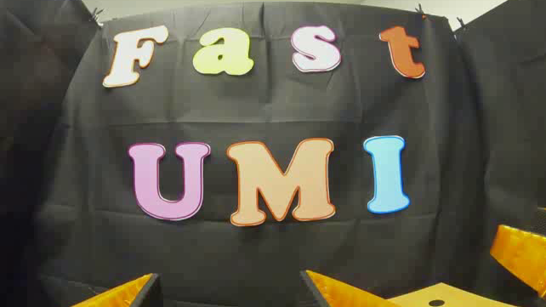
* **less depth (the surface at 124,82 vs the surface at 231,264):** the surface at 231,264
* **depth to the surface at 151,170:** 32.7 inches
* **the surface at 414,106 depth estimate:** 34.2 inches
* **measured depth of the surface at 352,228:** 31.3 inches
